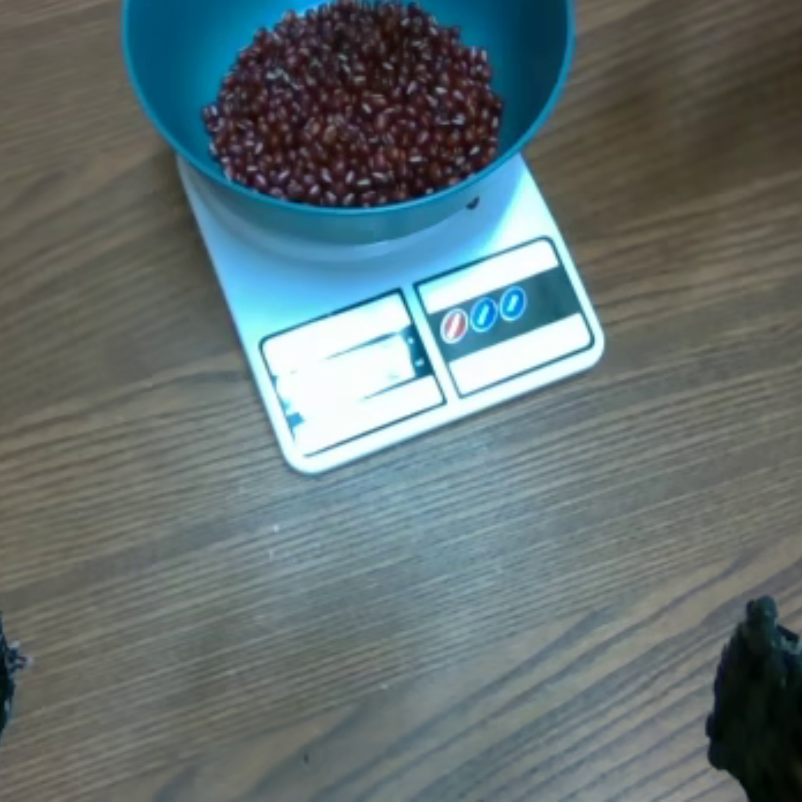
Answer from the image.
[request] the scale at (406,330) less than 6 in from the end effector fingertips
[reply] no
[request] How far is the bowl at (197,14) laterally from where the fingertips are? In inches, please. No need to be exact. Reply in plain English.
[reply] Roughly 3 in to the left for the bowl at (197,14).
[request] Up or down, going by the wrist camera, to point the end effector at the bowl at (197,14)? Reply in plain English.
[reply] Up from the camera's view.
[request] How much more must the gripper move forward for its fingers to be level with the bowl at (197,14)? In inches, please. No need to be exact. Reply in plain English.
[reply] I'd say 11 in.
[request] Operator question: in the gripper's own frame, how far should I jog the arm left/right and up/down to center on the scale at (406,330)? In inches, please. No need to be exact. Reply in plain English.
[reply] To line the gripper up with the scale at (406,330) in its own frame, it should move 1 in to the right and 2 in down.
